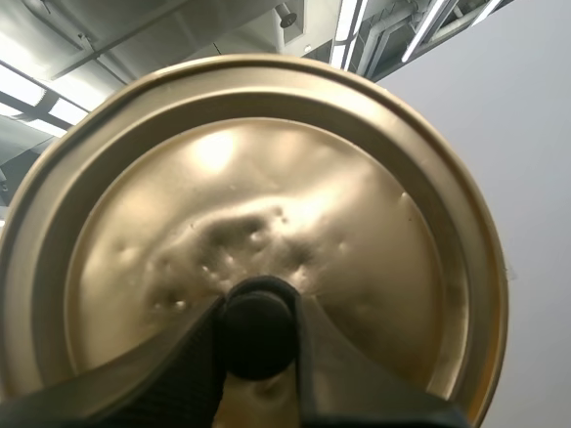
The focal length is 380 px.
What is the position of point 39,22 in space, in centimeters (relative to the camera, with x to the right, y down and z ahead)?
(-145.2, -113.1, 230.9)

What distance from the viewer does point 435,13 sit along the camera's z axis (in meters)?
2.99

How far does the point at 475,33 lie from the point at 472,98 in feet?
0.40

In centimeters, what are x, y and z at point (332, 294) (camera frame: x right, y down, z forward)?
(1.7, 2.9, 13.5)

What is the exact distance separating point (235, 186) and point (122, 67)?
10.119 feet

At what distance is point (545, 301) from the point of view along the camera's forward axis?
46.9 cm

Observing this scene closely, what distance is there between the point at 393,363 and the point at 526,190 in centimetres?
49.5

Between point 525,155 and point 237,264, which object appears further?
point 525,155

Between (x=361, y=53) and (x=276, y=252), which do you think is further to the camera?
(x=361, y=53)

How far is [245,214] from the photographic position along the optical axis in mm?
132

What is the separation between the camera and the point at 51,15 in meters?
2.27

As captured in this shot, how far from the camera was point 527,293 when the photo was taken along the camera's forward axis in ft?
1.58

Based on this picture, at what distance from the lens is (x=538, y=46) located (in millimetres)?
571

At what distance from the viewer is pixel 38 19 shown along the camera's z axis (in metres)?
2.28

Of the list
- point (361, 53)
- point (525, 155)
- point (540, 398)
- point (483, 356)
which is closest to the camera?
point (483, 356)

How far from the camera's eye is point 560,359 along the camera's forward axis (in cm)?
44.3

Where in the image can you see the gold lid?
(277, 173)

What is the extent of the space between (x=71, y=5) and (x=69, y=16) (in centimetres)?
8.8
